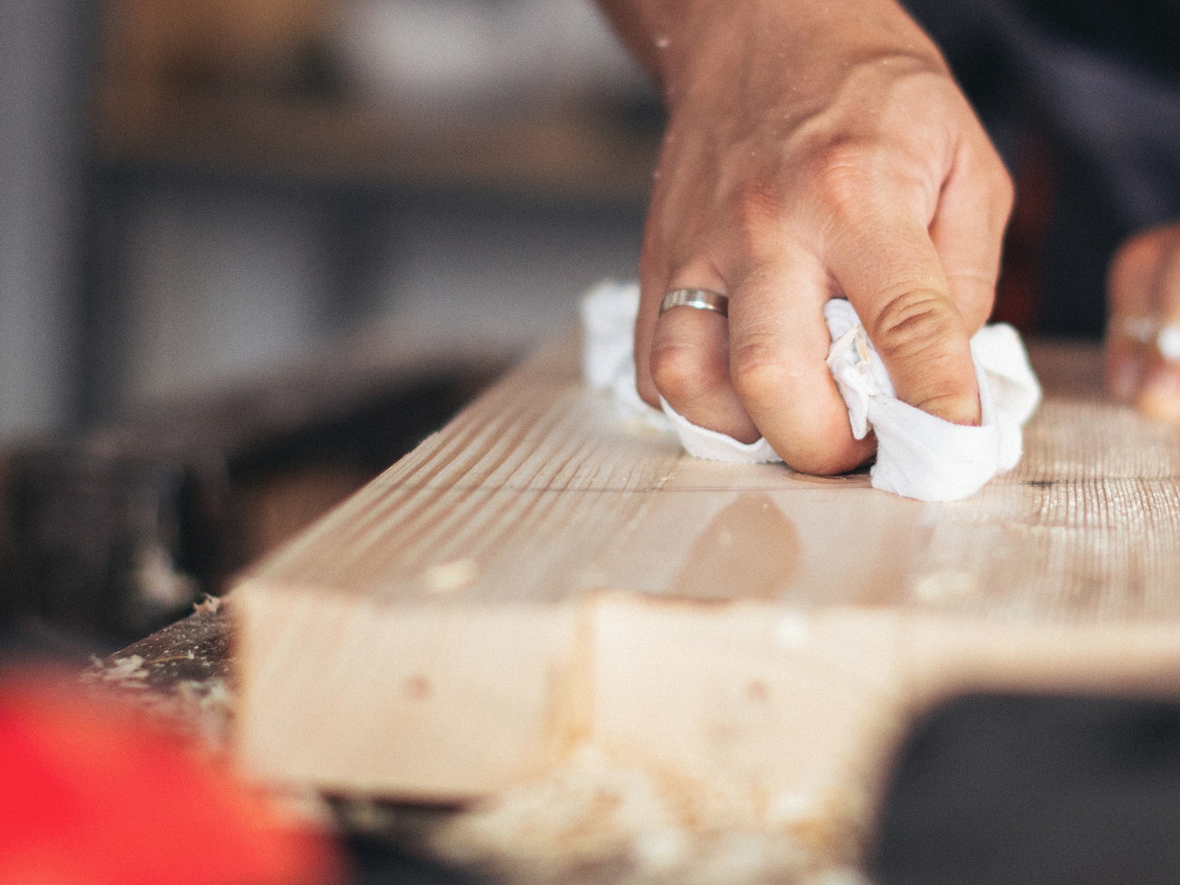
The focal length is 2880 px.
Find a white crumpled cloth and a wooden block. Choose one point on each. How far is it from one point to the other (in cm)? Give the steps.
White crumpled cloth: pixel (864, 392), depth ≈ 73.0 cm
Wooden block: pixel (880, 599), depth ≈ 60.7 cm
Offset in the image plane ≈ 3.9 cm
Depth offset = 73.0 - 60.7 = 12.3 cm
Distance = sqrt(offset in the image plane^2 + depth offset^2) = sqrt(3.9^2 + 12.3^2) = 12.9 cm
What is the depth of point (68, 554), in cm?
99.1
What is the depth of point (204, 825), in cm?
46.6
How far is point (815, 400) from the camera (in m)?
0.730
